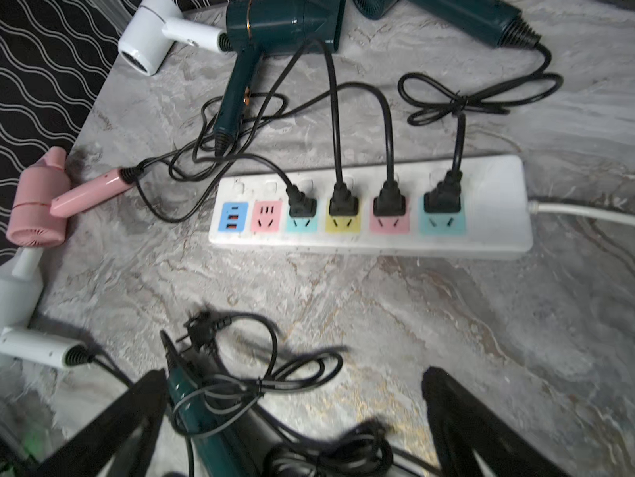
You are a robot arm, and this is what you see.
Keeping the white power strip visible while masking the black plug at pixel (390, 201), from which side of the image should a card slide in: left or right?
right

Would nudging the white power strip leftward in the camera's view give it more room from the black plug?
yes

